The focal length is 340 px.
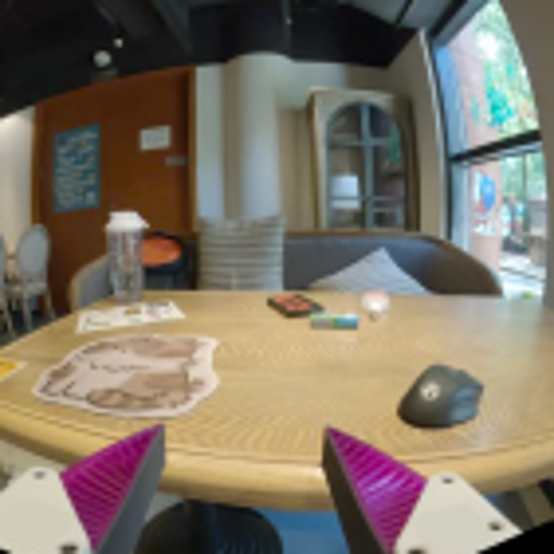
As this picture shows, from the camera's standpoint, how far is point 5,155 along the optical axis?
113.94 inches

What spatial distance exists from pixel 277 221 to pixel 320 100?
1.44 metres

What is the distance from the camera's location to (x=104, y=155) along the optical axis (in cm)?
299.3

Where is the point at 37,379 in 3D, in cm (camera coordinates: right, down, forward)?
(-32.0, 13.1, 36.4)

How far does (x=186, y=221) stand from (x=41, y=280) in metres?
1.63

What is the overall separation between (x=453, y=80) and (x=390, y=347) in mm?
2397

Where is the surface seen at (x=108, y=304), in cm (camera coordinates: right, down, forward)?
(-41.1, 6.1, 76.9)

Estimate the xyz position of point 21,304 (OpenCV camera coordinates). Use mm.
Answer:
(-2803, 240, 3027)

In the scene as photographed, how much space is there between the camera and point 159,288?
1523 millimetres

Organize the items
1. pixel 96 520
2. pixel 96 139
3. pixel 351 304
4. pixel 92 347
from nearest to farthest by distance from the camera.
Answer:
pixel 96 520, pixel 92 347, pixel 351 304, pixel 96 139

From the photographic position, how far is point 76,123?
2896mm

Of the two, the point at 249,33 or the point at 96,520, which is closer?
the point at 96,520

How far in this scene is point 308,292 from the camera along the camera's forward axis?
2.906 ft

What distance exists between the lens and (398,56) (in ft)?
8.05

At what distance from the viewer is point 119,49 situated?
2.50 metres

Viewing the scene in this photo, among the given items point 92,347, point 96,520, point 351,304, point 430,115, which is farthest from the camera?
point 430,115

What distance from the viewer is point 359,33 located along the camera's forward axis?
2.62m

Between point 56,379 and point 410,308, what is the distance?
68.5 cm

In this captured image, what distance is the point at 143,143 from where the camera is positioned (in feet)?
9.81

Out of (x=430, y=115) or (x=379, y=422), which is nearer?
(x=379, y=422)

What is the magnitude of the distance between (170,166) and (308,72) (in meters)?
1.59

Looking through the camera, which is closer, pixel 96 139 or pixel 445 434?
pixel 445 434

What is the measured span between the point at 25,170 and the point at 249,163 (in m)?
2.56
